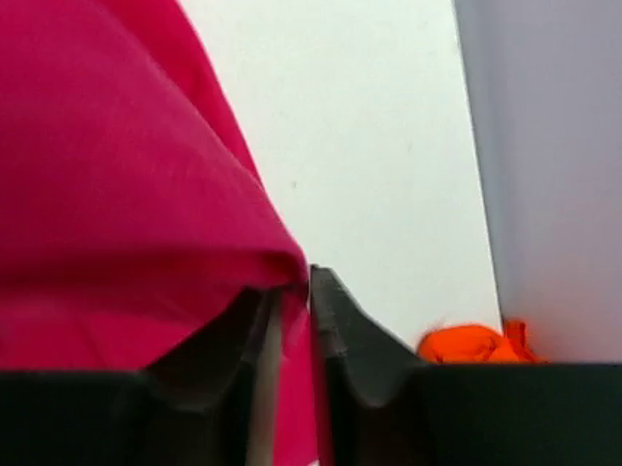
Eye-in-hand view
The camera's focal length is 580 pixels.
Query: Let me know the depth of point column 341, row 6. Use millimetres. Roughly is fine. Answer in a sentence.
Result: It's 410 millimetres away.
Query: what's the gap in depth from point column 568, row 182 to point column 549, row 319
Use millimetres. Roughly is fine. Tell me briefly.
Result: By about 139 millimetres.
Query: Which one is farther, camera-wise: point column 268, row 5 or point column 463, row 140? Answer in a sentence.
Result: That would be point column 463, row 140.
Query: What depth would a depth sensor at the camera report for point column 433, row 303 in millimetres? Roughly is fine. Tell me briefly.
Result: Estimated at 598 millimetres.
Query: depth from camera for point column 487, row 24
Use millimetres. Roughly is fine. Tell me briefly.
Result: Looks like 512 millimetres.
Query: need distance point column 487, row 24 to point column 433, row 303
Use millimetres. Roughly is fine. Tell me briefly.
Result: Around 277 millimetres.
